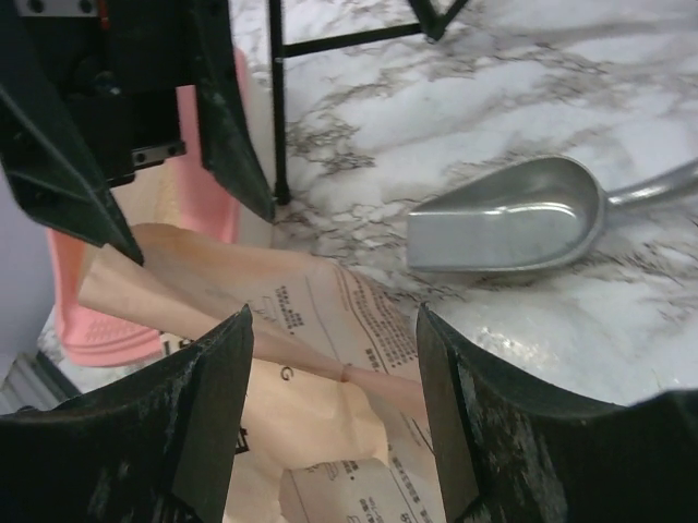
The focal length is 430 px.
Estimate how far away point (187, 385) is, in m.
0.09
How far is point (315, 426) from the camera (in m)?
0.21
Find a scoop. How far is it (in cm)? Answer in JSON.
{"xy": [507, 218], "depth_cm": 33.0}
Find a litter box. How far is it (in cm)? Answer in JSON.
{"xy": [99, 321], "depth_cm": 44.0}
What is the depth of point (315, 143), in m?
0.48
